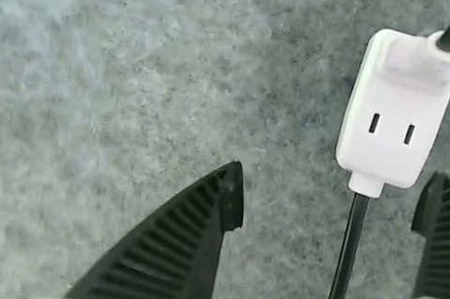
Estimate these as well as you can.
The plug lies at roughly 123 millimetres from the camera.
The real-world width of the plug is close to 31 millimetres.
